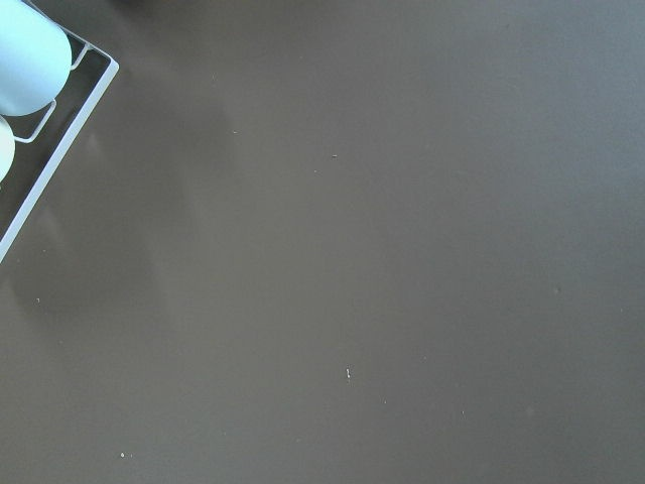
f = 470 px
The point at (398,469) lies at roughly 415 mm from the camera.
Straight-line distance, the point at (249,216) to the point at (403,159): 146 mm.
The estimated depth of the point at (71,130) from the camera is 408 mm.
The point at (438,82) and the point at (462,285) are 183 mm apart.
